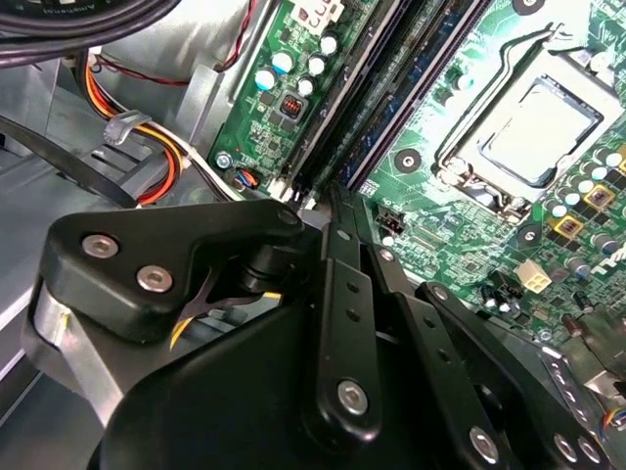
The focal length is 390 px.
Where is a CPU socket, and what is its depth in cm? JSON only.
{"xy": [544, 110], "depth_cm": 15.7}
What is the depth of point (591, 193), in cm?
17.2
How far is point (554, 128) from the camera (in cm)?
16.1
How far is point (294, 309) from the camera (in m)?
0.087
